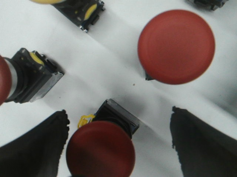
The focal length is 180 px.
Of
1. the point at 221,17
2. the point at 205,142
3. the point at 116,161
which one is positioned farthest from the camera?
the point at 221,17

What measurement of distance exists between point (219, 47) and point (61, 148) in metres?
0.151

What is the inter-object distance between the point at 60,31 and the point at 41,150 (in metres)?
0.125

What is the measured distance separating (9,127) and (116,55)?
129mm

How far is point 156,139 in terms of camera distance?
0.171 meters

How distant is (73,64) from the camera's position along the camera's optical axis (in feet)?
0.575

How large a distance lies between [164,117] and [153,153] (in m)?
0.036

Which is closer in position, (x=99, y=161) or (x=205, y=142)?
(x=205, y=142)

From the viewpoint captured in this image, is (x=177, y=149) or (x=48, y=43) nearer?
(x=177, y=149)

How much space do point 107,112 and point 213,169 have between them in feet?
0.285

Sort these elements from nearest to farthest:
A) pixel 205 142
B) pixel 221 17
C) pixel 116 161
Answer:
pixel 205 142, pixel 116 161, pixel 221 17

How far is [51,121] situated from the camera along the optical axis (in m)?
0.095

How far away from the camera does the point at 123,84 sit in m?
0.171

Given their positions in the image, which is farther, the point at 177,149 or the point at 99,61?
the point at 99,61

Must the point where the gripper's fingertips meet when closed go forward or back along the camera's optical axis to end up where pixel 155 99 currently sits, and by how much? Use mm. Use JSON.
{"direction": "forward", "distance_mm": 53}

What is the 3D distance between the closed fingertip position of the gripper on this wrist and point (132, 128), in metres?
0.034

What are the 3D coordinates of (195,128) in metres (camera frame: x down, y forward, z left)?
(0.023, 0.087, -0.036)

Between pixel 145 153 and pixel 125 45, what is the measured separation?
103 millimetres

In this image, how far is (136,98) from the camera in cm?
17.1

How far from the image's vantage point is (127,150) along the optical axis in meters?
0.098

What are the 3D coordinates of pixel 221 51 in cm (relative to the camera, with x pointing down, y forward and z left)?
(-2.6, 16.3, -9.0)

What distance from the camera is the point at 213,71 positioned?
0.164 meters

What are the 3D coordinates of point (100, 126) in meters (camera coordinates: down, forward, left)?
(0.025, 0.100, 0.010)

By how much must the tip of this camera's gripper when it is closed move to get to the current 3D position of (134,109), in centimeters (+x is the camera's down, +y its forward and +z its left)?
(-0.6, 5.5, -1.6)

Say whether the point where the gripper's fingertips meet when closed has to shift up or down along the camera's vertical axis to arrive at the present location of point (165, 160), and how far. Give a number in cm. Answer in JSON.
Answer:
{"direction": "down", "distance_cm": 4.2}

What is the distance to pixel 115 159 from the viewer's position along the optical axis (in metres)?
0.098

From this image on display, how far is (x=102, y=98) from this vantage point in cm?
17.4
